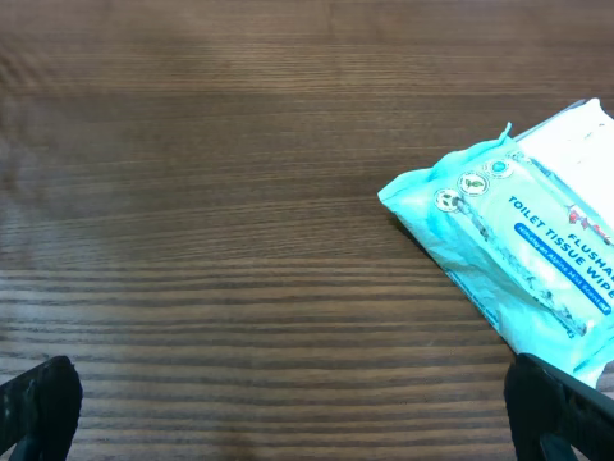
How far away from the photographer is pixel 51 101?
0.832 ft

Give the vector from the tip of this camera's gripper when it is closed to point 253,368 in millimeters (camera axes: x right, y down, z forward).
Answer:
(-21, 29, 93)

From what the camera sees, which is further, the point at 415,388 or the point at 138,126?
the point at 138,126

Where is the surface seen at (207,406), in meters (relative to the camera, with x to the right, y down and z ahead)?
(-0.043, 0.076, 0.178)

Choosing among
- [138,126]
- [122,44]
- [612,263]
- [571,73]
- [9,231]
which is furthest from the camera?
[571,73]

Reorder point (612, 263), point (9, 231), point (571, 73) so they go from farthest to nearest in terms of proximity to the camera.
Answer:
1. point (571, 73)
2. point (9, 231)
3. point (612, 263)

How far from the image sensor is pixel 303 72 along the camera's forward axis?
0.937 feet

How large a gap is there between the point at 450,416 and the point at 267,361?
85 mm

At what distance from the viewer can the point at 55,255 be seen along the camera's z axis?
0.20m

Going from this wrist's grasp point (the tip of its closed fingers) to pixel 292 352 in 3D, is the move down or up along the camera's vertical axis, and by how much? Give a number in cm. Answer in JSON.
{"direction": "down", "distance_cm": 2.3}

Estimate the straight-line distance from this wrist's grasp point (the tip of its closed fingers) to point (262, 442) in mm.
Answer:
97

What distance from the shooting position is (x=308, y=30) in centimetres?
30.9

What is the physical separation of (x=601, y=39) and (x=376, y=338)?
0.32 m

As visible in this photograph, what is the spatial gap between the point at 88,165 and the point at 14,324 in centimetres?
9.3

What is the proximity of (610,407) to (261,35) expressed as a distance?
30.0 cm

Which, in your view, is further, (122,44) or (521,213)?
(122,44)

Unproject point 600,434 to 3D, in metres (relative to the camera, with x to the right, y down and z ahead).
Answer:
(0.047, 0.033, 0.067)

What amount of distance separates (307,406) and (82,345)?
4.16 inches

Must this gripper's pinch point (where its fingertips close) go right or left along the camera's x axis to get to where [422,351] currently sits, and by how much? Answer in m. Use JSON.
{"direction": "right", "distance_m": 0.059}

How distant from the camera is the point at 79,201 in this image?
221 mm

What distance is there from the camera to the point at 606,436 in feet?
0.22

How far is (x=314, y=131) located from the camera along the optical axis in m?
0.26

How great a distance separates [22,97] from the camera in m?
0.25

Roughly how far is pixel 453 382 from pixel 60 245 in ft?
0.67

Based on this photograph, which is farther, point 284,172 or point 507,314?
point 284,172

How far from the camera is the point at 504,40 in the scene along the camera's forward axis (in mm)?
323

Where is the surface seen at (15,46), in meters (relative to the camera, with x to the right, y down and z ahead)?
(-0.199, -0.126, 0.275)
